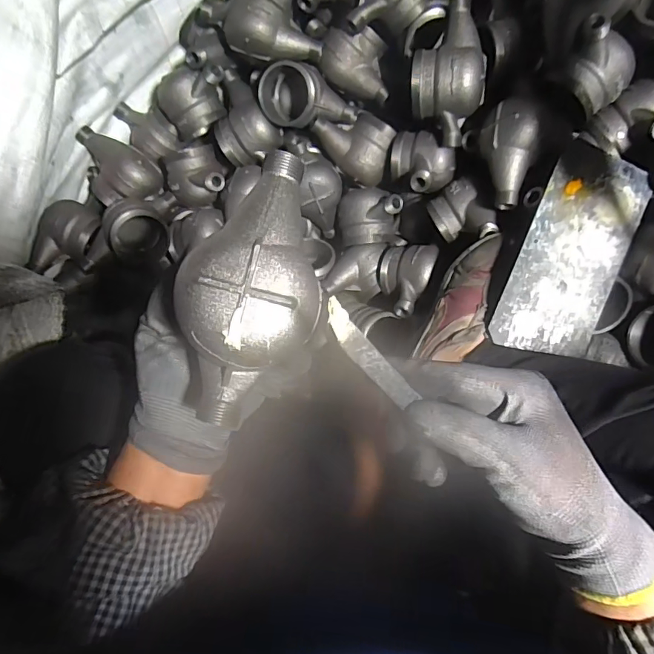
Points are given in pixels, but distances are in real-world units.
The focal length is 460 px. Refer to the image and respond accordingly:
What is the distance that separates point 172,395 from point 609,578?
258 millimetres

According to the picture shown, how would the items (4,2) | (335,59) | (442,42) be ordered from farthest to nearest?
(335,59), (442,42), (4,2)

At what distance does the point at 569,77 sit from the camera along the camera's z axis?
1.667ft

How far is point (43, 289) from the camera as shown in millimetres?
372

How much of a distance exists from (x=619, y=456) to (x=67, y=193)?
0.737 metres

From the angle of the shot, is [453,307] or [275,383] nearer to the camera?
[275,383]

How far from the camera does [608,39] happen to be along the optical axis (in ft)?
1.594

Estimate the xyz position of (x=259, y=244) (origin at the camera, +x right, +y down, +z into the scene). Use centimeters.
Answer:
(-3.6, -4.4, 24.7)

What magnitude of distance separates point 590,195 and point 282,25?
412 mm

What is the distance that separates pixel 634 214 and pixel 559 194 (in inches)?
3.51

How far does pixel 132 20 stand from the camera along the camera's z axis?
599 millimetres

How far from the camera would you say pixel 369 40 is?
59.8cm

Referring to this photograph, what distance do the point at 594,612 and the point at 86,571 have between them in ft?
0.898

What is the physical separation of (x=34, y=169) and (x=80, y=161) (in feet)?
0.684

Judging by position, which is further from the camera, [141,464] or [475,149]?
[475,149]

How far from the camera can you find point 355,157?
2.069ft

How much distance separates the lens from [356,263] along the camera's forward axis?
25.85 inches

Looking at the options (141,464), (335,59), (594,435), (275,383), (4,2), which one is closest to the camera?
(141,464)

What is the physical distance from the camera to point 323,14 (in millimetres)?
629

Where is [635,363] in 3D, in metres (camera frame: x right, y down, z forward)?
(0.363, 0.042, 0.547)

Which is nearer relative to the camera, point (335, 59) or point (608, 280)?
point (608, 280)

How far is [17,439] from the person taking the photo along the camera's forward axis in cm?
34.4

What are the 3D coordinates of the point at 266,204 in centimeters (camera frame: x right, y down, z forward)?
(-3.3, -6.7, 25.6)
